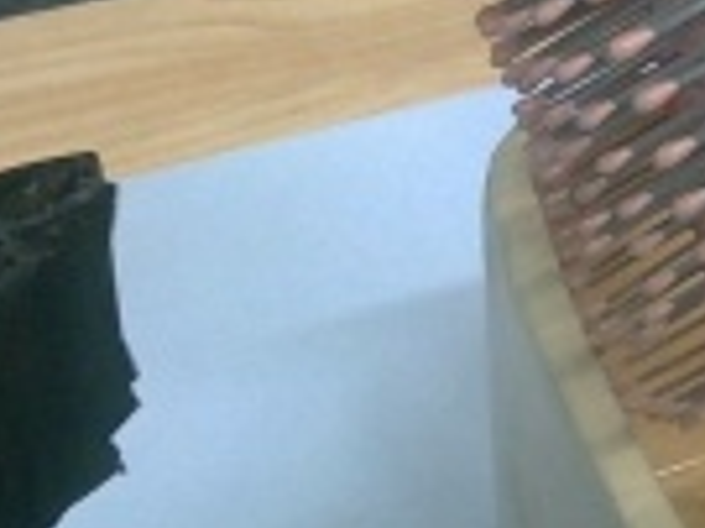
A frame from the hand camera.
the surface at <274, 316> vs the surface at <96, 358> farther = the surface at <274, 316>
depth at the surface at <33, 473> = 0.081 m
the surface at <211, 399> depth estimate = 0.256 m
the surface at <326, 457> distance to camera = 0.245 m
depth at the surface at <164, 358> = 0.264 m
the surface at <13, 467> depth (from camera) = 0.079 m
